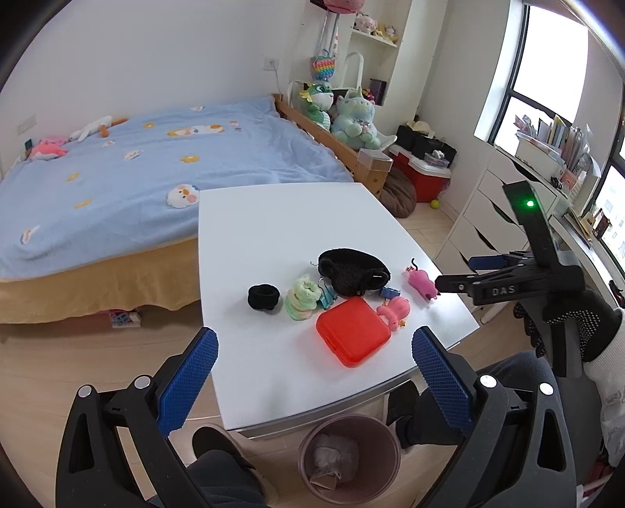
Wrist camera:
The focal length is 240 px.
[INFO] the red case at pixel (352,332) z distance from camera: 23.0 cm
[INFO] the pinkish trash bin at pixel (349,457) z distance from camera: 47.8 cm
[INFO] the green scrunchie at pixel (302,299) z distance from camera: 24.7 cm
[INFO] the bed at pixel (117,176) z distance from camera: 53.5 cm
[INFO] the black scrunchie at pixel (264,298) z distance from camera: 24.1 cm
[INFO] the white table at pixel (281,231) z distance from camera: 35.1 cm
